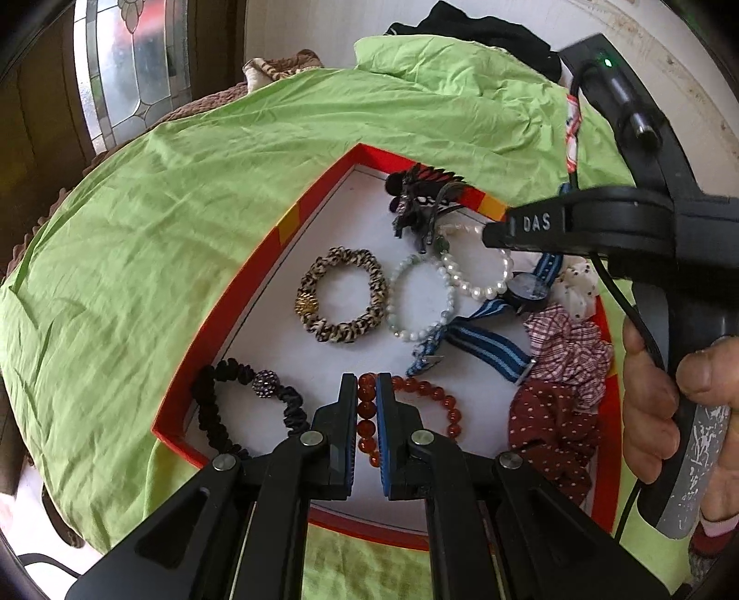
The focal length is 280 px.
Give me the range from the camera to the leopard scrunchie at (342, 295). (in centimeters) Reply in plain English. Around 16.5 cm.
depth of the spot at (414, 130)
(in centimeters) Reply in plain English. The camera is 33.5 cm from the spot at (414, 130).
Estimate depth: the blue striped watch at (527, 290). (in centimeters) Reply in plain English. About 18.3 cm from the camera.
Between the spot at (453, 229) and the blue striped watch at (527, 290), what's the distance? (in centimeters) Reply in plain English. I get 8.0 cm.
